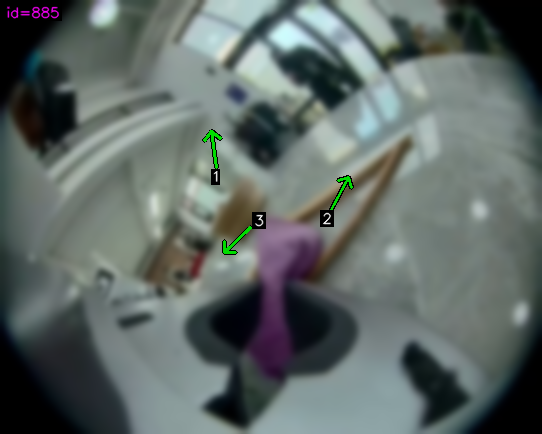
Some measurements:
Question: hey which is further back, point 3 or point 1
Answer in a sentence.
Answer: Point 1 sits farther back.

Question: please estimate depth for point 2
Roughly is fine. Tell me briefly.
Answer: 148 millimeters.

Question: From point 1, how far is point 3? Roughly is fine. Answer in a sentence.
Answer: My estimate is 3501 millimeters.

